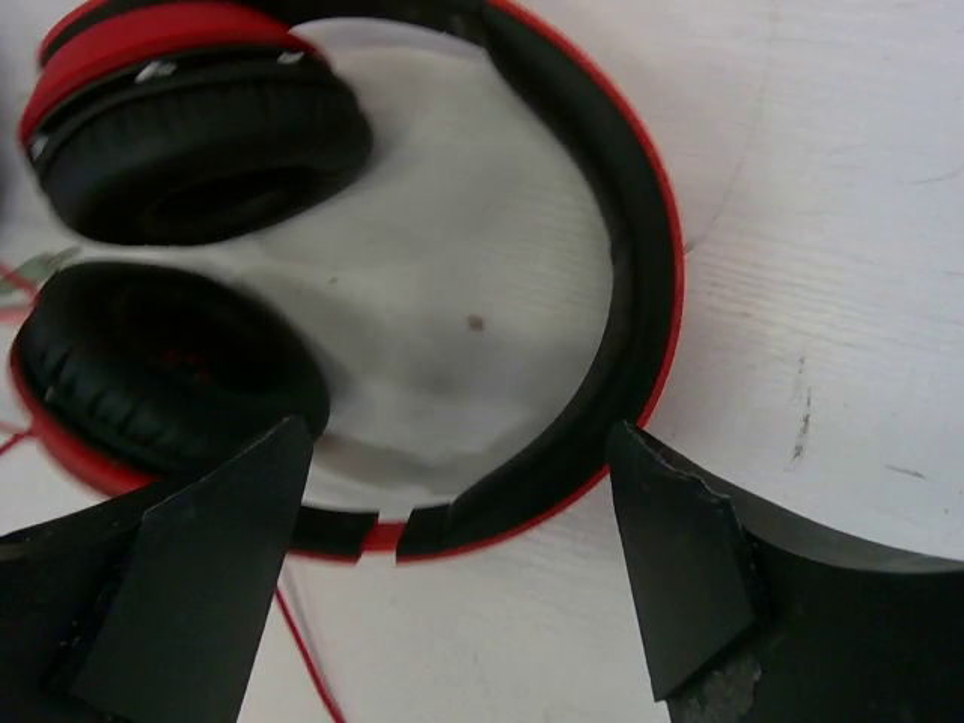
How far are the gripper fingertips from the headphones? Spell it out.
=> ten centimetres
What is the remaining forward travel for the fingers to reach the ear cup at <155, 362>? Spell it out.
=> two centimetres
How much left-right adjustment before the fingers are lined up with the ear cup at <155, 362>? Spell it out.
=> eight centimetres to the left
